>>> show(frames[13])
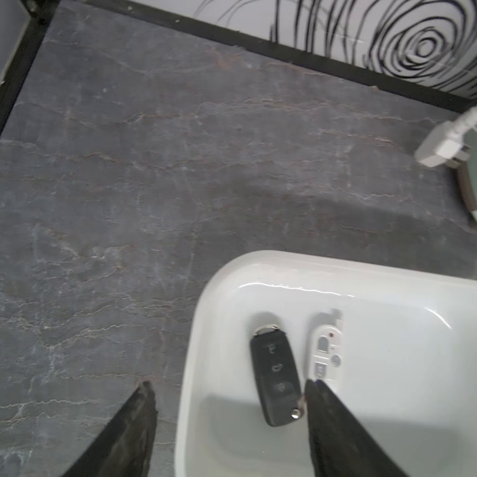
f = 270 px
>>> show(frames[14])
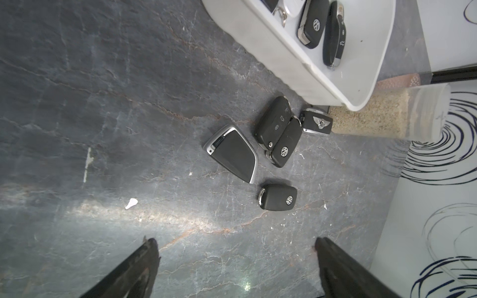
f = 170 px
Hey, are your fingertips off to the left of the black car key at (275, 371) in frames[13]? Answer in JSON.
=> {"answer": true}
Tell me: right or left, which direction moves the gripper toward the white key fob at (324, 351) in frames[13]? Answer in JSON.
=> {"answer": "right"}
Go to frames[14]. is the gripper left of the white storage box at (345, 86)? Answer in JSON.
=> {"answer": true}
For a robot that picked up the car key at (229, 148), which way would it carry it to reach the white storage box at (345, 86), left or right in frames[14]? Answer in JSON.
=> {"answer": "right"}
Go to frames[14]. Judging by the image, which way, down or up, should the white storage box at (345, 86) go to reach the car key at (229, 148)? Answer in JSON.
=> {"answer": "down"}
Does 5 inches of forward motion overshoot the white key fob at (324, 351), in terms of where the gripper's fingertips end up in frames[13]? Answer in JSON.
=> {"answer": true}
